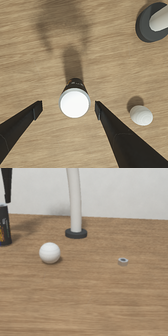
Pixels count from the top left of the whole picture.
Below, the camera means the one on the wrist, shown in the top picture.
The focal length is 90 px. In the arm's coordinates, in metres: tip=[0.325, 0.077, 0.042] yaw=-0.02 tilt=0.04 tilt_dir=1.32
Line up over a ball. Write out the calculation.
Ball: at (141, 115)
Going straight down, the gripper lands at: (69, 104)
Offset right in the picture ≈ 0.190 m
Offset up in the picture ≈ -0.070 m
Picture right, in the arm's axes = (cos(yaw), sin(yaw)) = (cos(-0.02), sin(-0.02)) = (1.000, -0.020)
Picture up, in the arm's axes = (-sin(yaw), cos(yaw)) = (0.020, 1.000)
Move = offset right × picture right + offset up × picture up = 0.190 × (1.000, -0.020) + (-0.070) × (0.020, 1.000) = (0.189, -0.074) m
New position = tip + move = (0.325, 0.077) + (0.189, -0.074) = (0.514, 0.003) m
Distance to move = √(0.189² + (-0.074)²) = 0.203 m
Lined up to begin with (within 0.02 m)? 0.203 ≥ 0.02, so no
